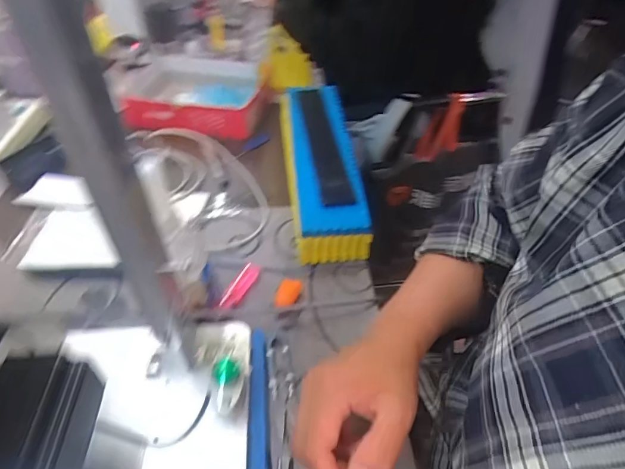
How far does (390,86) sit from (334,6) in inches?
14.17

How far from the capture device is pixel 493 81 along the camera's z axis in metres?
0.787

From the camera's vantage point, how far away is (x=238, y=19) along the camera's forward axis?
0.876 metres

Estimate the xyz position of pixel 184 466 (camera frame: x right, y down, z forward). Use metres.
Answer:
(-0.097, 0.176, 0.321)

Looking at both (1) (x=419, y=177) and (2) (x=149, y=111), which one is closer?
(2) (x=149, y=111)

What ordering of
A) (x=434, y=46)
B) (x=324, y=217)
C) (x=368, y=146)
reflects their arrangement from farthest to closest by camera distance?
1. (x=434, y=46)
2. (x=368, y=146)
3. (x=324, y=217)

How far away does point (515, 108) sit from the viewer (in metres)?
0.796

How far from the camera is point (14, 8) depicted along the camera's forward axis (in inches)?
6.86

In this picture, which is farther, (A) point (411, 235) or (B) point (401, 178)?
(A) point (411, 235)

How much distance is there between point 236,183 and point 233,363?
293mm

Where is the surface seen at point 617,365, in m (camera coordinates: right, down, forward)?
(0.145, 0.062, 0.202)

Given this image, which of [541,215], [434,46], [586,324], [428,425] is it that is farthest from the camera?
[434,46]

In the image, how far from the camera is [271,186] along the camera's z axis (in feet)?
2.128

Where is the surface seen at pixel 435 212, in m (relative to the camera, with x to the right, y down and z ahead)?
(0.269, -0.048, 0.927)

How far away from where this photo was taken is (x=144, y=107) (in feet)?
2.185

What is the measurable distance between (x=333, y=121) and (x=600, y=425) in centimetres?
53.6

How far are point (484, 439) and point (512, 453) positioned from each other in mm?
26

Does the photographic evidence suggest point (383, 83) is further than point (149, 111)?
Yes

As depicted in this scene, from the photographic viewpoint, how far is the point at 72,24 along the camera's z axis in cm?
19.8

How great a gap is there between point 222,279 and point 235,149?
287mm

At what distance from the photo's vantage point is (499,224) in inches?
14.85

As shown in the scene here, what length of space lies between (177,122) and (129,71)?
0.227 meters

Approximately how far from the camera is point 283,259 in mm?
505
